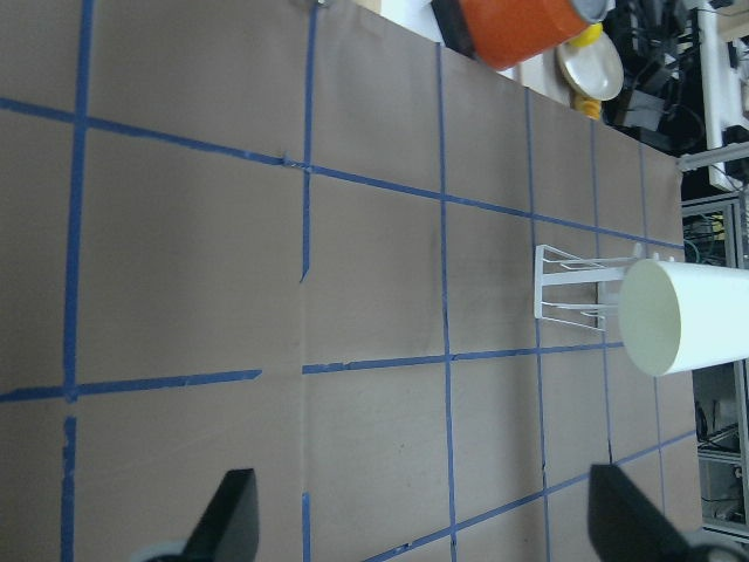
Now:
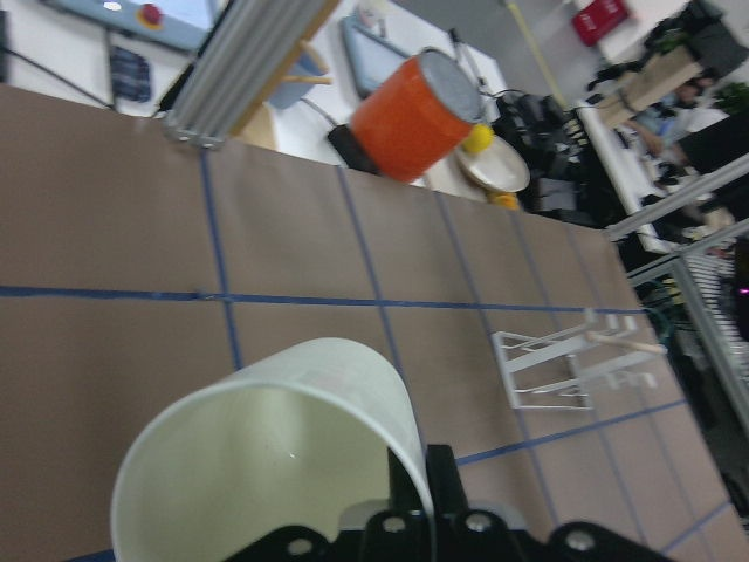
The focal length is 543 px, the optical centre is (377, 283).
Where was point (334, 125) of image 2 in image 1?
out of view
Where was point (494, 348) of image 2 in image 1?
[535, 259]
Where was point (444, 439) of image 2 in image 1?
[466, 334]
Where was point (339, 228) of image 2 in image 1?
[423, 113]
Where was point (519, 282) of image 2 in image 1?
[576, 199]
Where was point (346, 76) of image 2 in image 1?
out of view
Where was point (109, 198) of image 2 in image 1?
[217, 45]
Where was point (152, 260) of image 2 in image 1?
[249, 118]
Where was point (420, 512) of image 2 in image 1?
on the gripper
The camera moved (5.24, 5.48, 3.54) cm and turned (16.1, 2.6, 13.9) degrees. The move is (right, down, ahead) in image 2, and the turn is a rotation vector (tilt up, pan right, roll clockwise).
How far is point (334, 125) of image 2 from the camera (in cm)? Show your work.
Match in image 1: out of view, so can't triangulate
Depth by eye ≈ 100.3 cm
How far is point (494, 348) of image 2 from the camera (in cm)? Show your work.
Match in image 1: (535, 259)
Lens distortion: small
Corrected for the turn = (535, 259) rotated by (-16.1, -2.6, -13.9) degrees = (519, 377)
Disparity in y = 377 − 348 = 29 px
Pixels from centre = 377 − 283 = 94 px
Depth = (focal length × move down − pixels from centre × move ahead) ÷ disparity = (543 × 5.48 − 94 × 3.54) ÷ 29 = (2975.64 − 332.76) ÷ 29 = 2642.88 ÷ 29 = 91.1 cm
